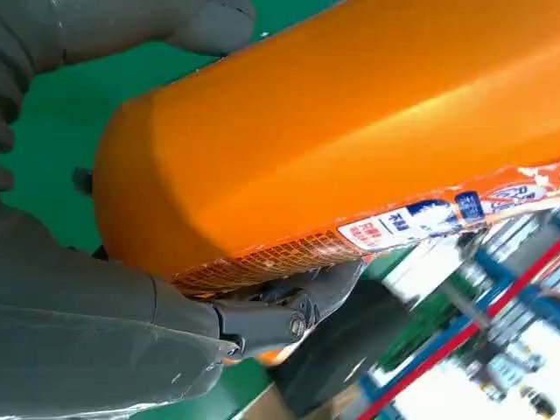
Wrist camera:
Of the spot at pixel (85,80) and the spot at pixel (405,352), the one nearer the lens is the spot at pixel (85,80).
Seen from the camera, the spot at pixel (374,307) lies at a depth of 62.4 cm.
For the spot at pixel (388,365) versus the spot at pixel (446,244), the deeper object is the spot at pixel (388,365).
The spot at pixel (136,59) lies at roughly 20.4 cm from the camera.
